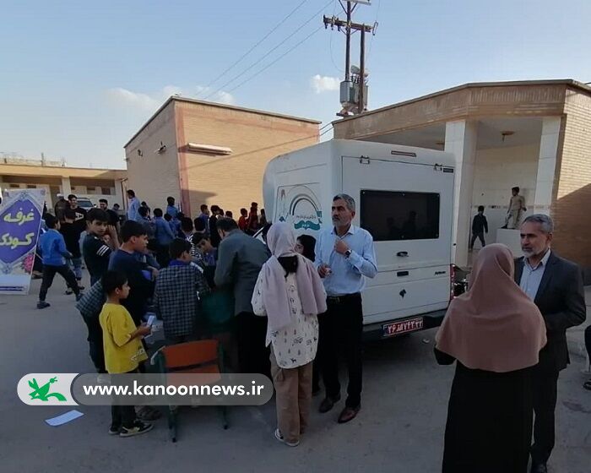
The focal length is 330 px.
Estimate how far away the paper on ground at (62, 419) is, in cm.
300.2
